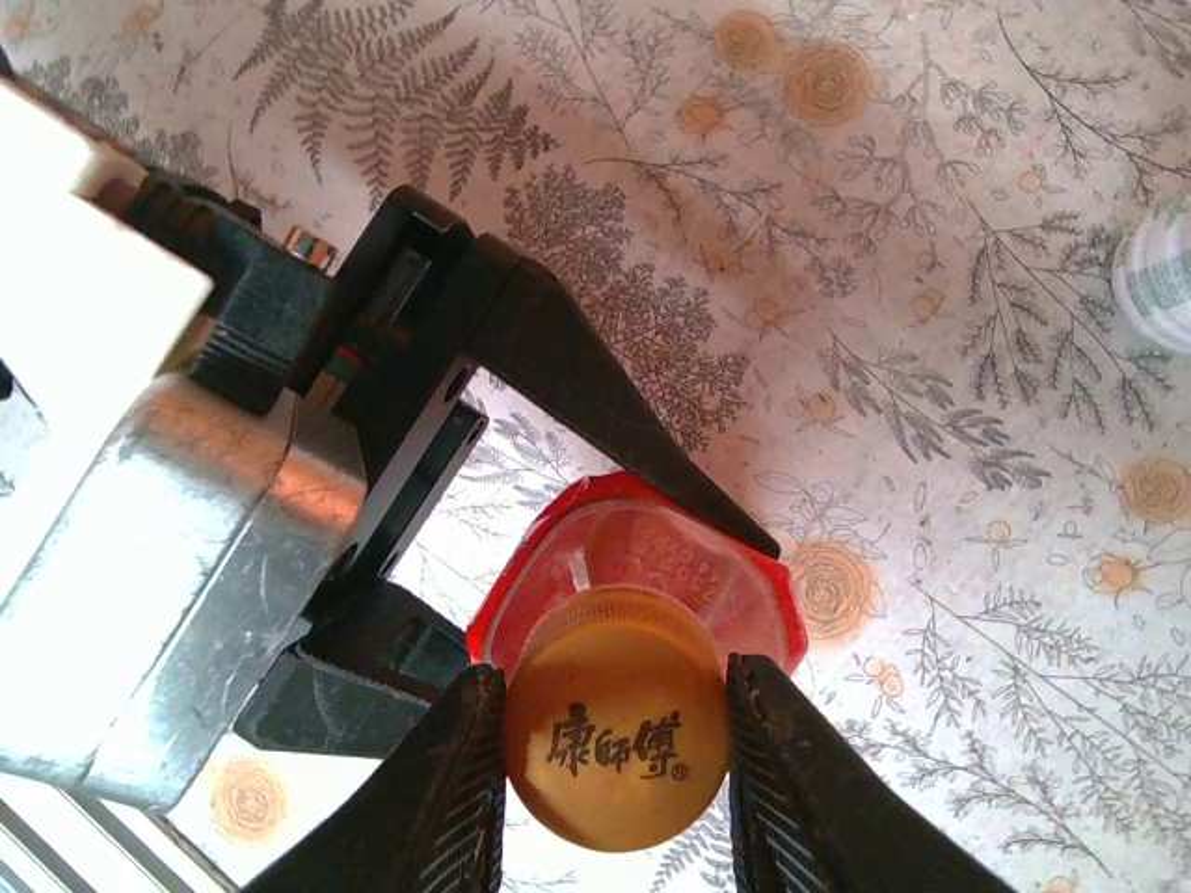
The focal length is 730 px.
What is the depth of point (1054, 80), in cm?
30.6
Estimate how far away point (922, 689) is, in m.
0.296
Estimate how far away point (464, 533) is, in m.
0.316
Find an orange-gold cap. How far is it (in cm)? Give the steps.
Position in the image: (618, 702)
Edges: (615, 586), (615, 851)
Span in the image = 851 - 586 = 265 px
True span ~ 3.3 cm
Depth = focal length * true span / span in the image = 730 * 3.3 / 265 = 9.1 cm
